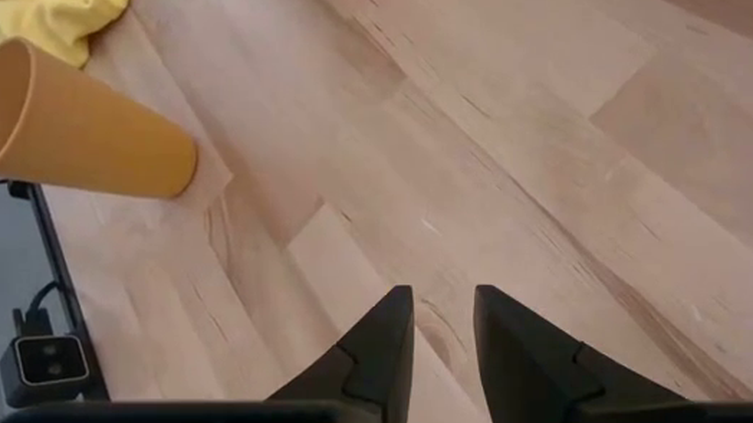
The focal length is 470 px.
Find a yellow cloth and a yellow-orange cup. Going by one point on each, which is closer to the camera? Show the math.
Yellow cloth: at (53, 17), depth: about 44.8 cm
Yellow-orange cup: at (51, 131), depth: about 26.9 cm
Depths: 26.9 < 44.8
Answer: yellow-orange cup
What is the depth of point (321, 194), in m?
0.31
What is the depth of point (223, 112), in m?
0.37
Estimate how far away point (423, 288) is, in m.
0.26
